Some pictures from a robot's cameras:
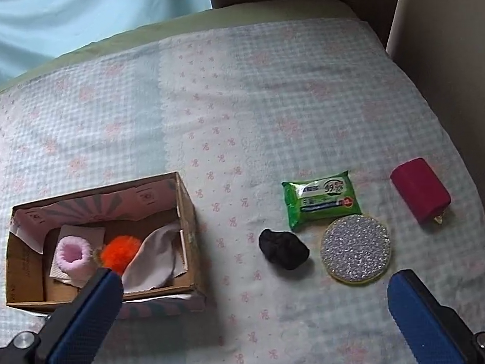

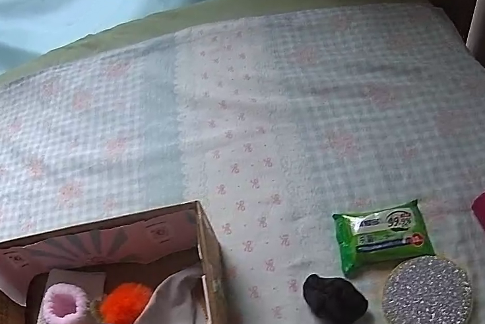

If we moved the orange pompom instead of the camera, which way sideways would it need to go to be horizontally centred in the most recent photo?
Right
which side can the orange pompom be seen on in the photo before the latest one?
Left
